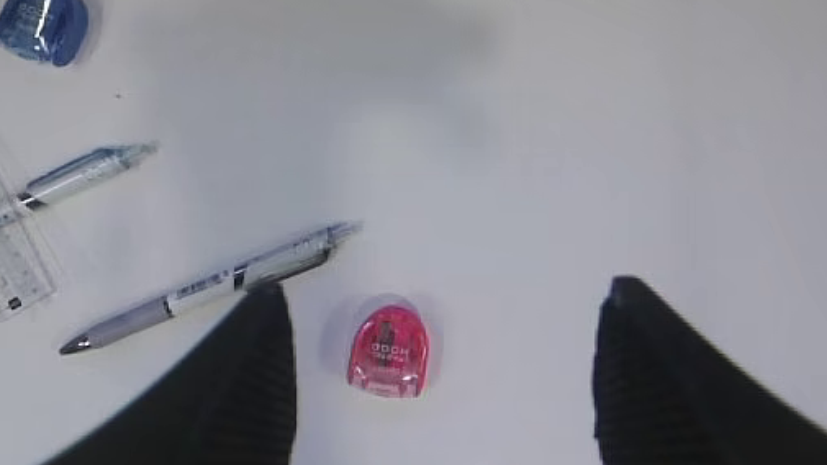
Prompt: Teleop here, how wide is the pink sharpener so I can set the jaws?
Response: 3.7 centimeters

Prompt: So how far away from us is the pink sharpener in this picture?
Response: 37.8 centimeters

